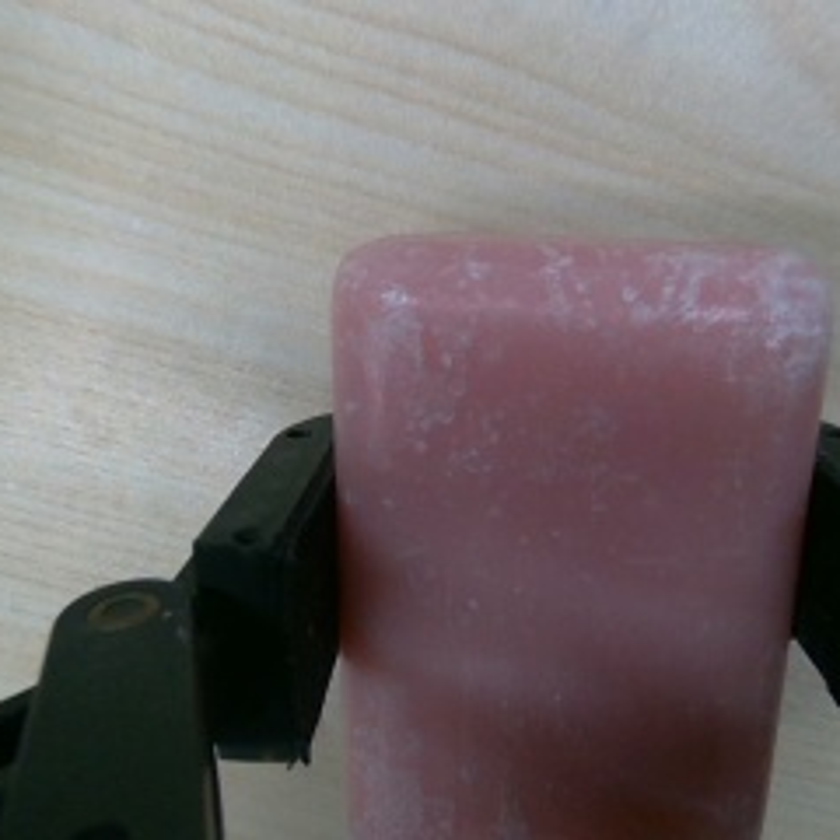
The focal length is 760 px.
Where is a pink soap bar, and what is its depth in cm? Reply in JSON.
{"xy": [579, 379], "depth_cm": 6.8}
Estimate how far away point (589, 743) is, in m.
0.076
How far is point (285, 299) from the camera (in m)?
0.110
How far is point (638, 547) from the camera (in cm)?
7.1
